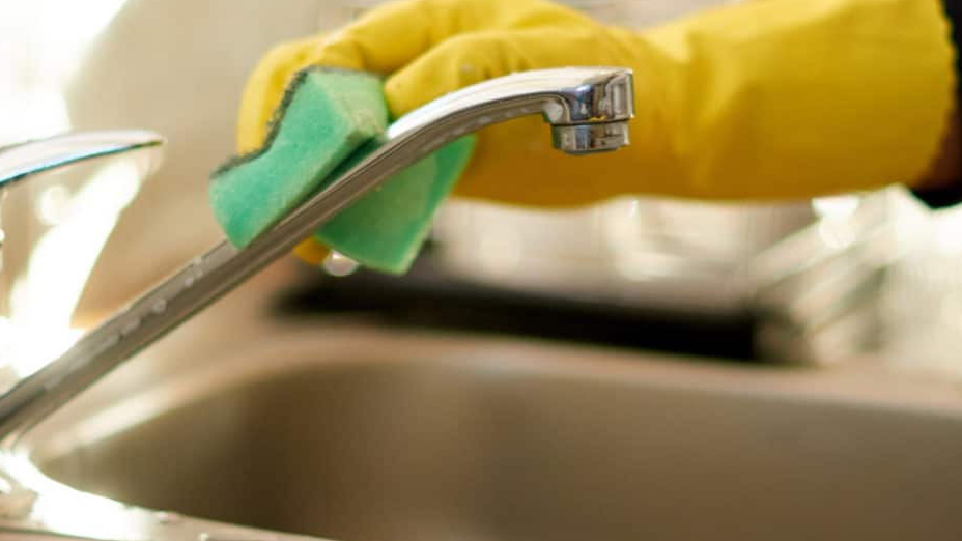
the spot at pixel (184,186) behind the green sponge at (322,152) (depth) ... 45cm
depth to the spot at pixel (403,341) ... 124cm
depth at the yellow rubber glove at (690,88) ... 95cm
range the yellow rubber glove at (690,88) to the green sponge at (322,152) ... 13cm
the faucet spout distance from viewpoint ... 94cm
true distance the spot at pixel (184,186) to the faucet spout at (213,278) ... 41cm
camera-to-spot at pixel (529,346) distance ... 123cm
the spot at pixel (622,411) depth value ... 121cm
